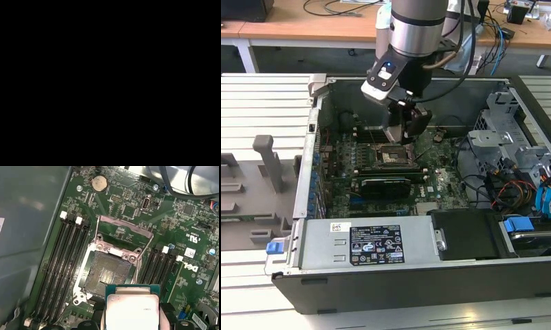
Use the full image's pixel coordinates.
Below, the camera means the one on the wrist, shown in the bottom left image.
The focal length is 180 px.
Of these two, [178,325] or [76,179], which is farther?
[76,179]

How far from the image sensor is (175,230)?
24.3 cm

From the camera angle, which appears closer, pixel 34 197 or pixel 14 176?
pixel 14 176

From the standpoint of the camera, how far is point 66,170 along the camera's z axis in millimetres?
233

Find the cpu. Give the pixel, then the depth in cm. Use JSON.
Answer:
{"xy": [133, 316], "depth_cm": 14.4}

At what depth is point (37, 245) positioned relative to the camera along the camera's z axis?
0.234 meters

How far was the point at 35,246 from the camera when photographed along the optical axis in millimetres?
231

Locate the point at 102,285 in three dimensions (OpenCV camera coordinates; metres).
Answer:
(-0.009, 0.050, 0.253)

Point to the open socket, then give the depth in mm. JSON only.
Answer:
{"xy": [106, 274], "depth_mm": 252}

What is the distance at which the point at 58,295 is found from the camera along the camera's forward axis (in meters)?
0.262

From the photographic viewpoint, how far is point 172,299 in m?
0.252

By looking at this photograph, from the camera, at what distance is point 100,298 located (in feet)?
0.838

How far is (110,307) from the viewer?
0.145 metres

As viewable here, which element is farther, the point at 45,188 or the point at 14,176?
the point at 45,188

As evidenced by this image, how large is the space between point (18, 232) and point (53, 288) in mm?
108

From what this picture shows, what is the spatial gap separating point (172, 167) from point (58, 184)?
15.6 centimetres

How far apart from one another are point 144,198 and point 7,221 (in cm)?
16.3

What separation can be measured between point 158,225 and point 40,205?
0.486ft

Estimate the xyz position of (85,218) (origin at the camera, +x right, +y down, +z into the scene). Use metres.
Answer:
(-0.032, -0.040, 0.250)
